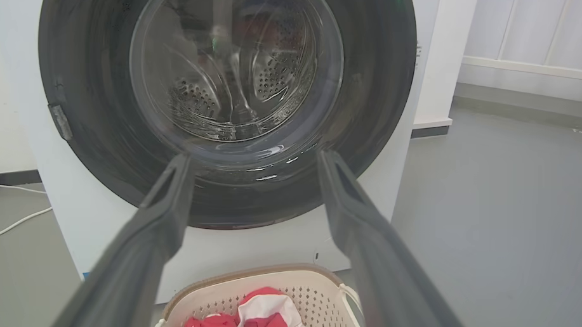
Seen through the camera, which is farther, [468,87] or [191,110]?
[468,87]

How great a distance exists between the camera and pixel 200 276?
607mm

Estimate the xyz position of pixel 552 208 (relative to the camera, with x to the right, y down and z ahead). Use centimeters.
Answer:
(78.8, 13.7, 96.9)

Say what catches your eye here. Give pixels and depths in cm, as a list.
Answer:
- door (254, 156): 52.5 cm

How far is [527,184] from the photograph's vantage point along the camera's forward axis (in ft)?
3.524

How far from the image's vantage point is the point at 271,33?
446 millimetres

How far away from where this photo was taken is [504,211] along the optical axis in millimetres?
961

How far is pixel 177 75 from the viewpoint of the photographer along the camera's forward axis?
448 mm

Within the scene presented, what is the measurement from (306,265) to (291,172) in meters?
0.177

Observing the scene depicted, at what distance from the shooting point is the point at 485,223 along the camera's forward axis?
36.10 inches

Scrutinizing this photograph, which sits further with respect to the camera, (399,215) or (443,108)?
(443,108)

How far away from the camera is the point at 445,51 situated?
1.210 metres

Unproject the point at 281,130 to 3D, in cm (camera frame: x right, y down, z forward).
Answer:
(-1.7, -5.8, 53.8)

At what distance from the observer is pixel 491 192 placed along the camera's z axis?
3.403 ft

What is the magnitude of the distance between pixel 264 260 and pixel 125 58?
0.443 m

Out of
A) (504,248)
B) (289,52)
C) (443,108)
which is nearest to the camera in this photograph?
(289,52)

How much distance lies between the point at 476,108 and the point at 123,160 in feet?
5.798

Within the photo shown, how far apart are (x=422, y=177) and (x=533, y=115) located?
35.04 inches
